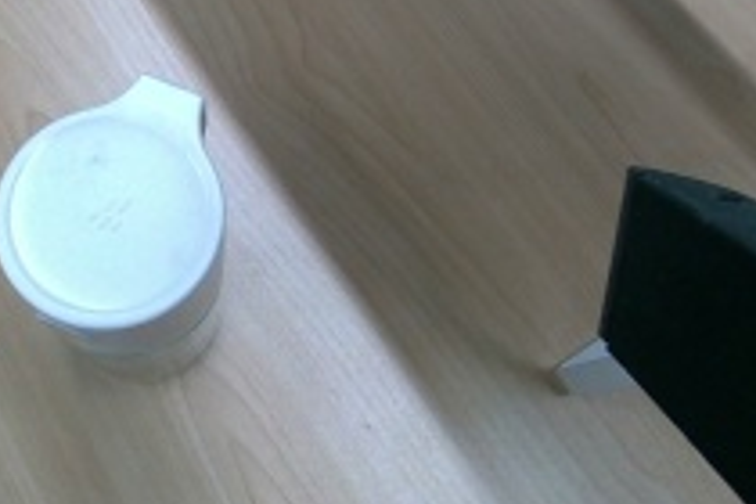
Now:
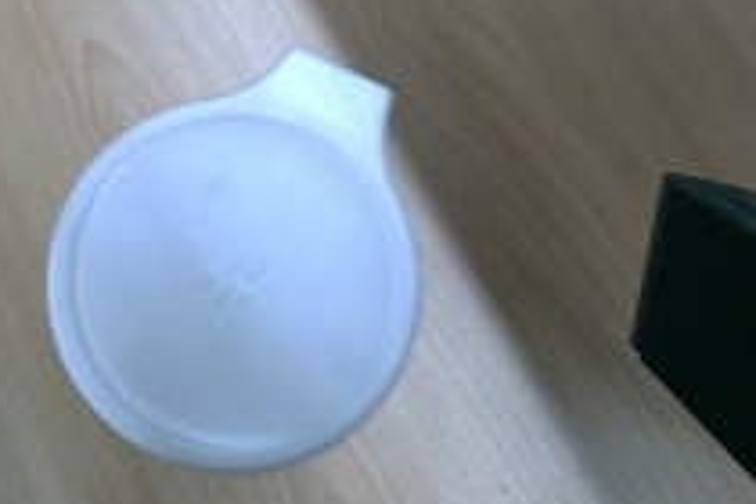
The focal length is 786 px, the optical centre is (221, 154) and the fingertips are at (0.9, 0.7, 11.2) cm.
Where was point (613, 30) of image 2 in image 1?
[430, 75]
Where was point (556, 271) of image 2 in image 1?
[399, 257]
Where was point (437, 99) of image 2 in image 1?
[300, 135]
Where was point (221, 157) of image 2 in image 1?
[99, 142]
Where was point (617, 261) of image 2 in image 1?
[446, 247]
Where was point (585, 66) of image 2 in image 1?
[411, 103]
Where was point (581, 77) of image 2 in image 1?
[408, 111]
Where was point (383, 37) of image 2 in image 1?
[256, 92]
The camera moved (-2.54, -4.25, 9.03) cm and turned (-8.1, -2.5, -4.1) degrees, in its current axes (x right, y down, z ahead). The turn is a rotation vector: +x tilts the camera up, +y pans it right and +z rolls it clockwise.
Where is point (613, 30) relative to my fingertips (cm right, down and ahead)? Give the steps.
Same point in image 1: (430, 75)
Lens distortion: small
Without the rotation = (430, 75) rotated by (8.1, 2.5, 4.1) degrees = (482, -24)
Parallax in x = 482 − 613 = -131 px
Pixels from centre = 482 − 221 = 261 px
Depth = (focal length × move right − pixels from centre × move ahead) ÷ parallax = (786 × (-2.54) − 261 × 9.03) ÷ (-131) = (-1996.44 − 2356.83) ÷ (-131) = -4353.27 ÷ (-131) = 33.2 cm
Right of the camera = (x − centre x) × depth ÷ focal length = (613 − 221) × 33.2 ÷ 786 = 16.6 cm
Down from the camera = (y − centre y) × depth ÷ focal length = (30 − 154) × 33.2 ÷ 786 = -5.2 cm
From the fingertips = (right, down, depth) − fingertips = (16.6, -5.2, 33.2) − (0.9, 0.7, 11.2) = (15.7, -5.9, 22.0) cm
Between the fingers? no
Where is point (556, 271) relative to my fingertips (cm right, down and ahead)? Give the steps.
Same point in image 1: (399, 257)
Lens distortion: small
Without the rotation = (399, 257) rotated by (8.1, 2.5, 4.1) degrees = (430, 160)
Parallax in x = 430 − 556 = -126 px
Pixels from centre = 430 − 221 = 209 px
Depth = (focal length × move right − pixels from centre × move ahead) ÷ parallax = (786 × (-2.54) − 209 × 9.03) ÷ (-126) = (-1996.44 − 1887.27) ÷ (-126) = -3883.71 ÷ (-126) = 30.8 cm
Right of the camera = (x − centre x) × depth ÷ focal length = (556 − 221) × 30.8 ÷ 786 = 13.1 cm
Down from the camera = (y − centre y) × depth ÷ focal length = (271 − 154) × 30.8 ÷ 786 = 4.6 cm
From the fingertips = (right, down, depth) − fingertips = (13.1, 4.6, 30.8) − (0.9, 0.7, 11.2) = (12.2, 3.9, 19.6) cm
Between the fingers? no
